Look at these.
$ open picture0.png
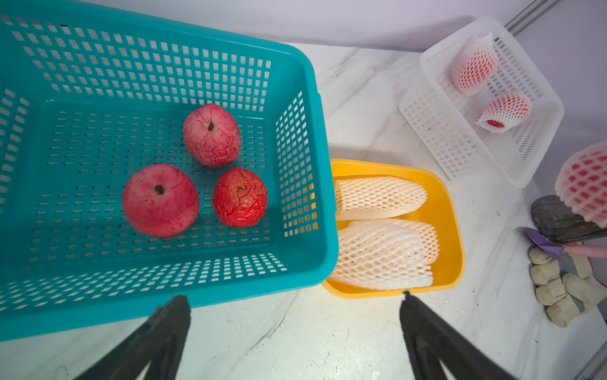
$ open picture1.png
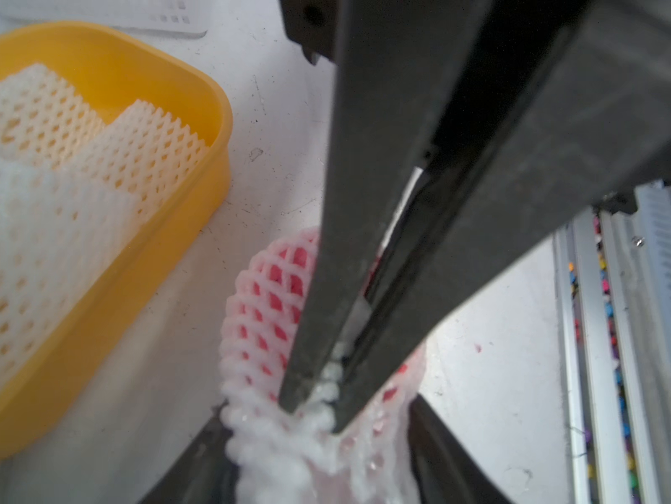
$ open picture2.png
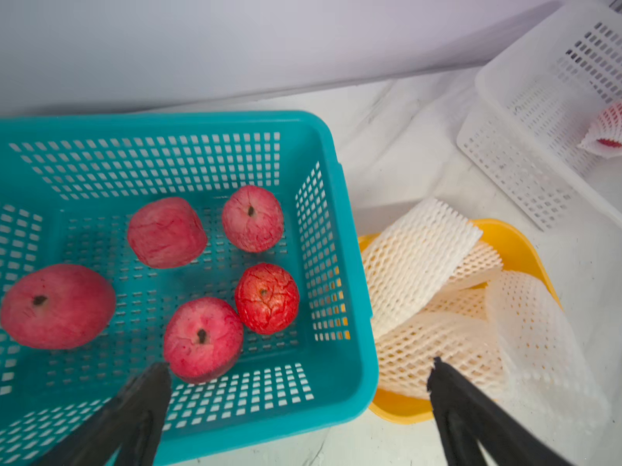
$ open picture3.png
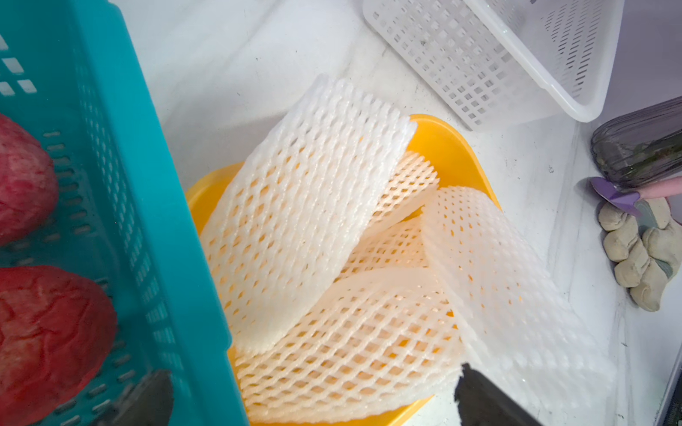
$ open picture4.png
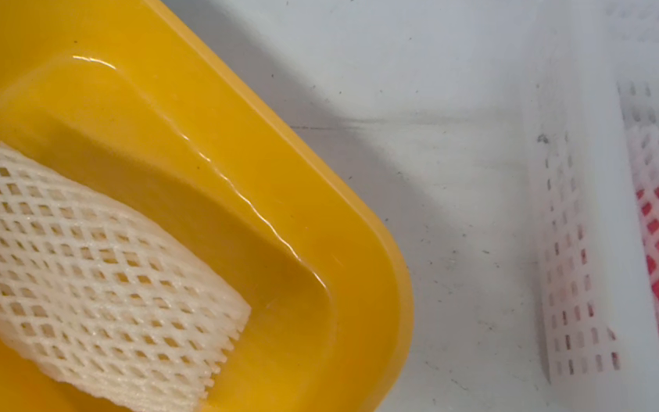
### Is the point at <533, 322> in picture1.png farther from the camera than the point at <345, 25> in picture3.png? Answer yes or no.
no

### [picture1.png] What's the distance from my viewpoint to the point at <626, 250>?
0.275 m

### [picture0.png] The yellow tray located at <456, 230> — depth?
0.325 m

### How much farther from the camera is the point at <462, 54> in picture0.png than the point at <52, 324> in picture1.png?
0.364 m

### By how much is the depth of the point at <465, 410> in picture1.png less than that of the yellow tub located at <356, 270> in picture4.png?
0.050 m

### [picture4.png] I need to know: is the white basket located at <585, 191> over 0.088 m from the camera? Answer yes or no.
yes

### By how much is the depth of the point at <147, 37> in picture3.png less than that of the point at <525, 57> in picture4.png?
0.130 m

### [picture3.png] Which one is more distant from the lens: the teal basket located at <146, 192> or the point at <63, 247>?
the point at <63, 247>

